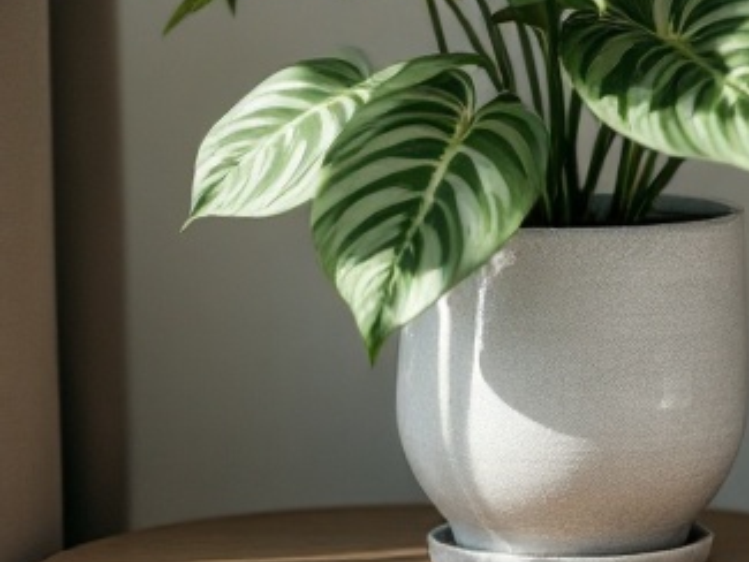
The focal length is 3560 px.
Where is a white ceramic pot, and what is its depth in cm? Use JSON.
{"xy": [581, 385], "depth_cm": 187.6}
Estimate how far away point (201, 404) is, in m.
2.342
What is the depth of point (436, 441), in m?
1.909
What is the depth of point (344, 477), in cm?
233.7
